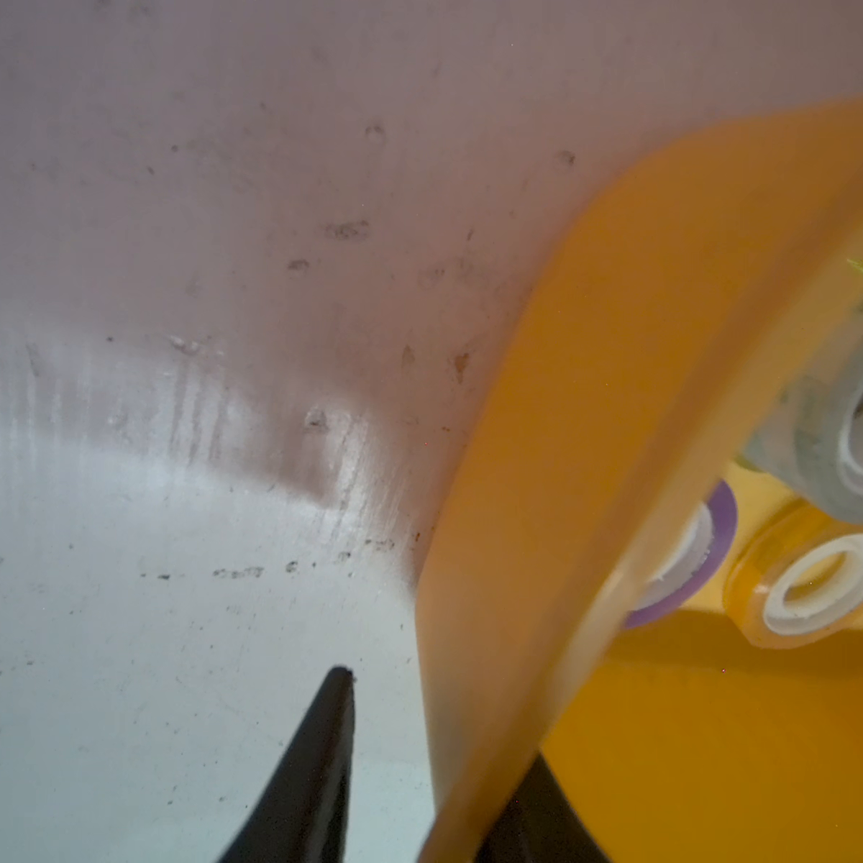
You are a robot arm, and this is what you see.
Q: For someone standing behind the camera and looking the same way, is the orange roll near [785, 613] to their left or right?
A: right
Q: If someone said the camera shows the purple tape roll near [708, 537] on the gripper's right, would you disagree or agree?
A: agree
Q: Would a rightward sideways sweep of the gripper, in the camera's view, be the direction that could clip the orange roll near [785, 613]?
A: yes
